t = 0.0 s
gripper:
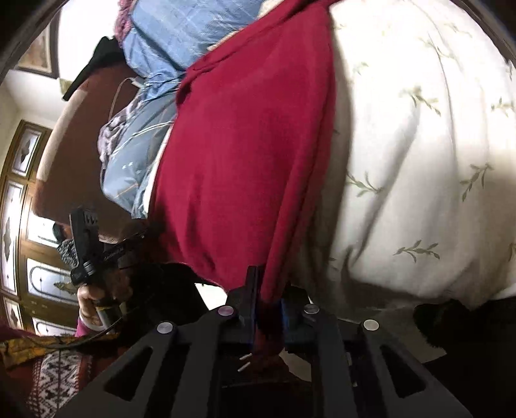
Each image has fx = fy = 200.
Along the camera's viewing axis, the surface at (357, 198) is 9.5 centimetres out.
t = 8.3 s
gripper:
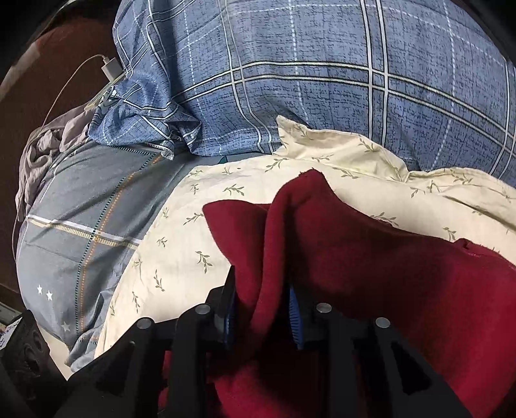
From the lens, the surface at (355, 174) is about 16.2 centimetres away.
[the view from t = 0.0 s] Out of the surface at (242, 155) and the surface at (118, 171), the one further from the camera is the surface at (118, 171).
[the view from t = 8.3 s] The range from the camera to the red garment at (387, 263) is 9.8 centimetres.
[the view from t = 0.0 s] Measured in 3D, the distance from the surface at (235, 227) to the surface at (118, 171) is 59.7 centimetres.
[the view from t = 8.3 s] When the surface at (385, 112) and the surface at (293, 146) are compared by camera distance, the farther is the surface at (293, 146).
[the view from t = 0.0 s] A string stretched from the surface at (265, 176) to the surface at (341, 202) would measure 4.4 centimetres.
